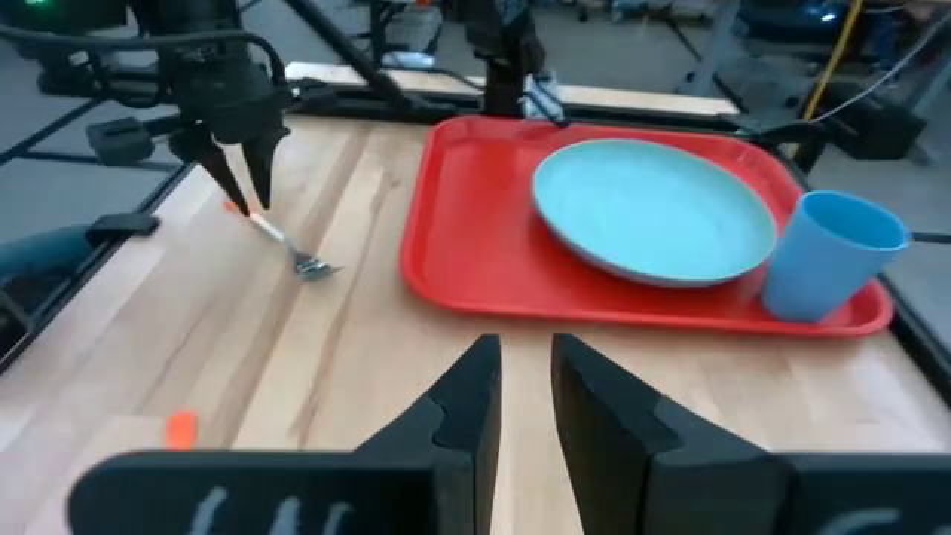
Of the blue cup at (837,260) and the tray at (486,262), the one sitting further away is the tray.
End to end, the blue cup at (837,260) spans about 10.9 centimetres.
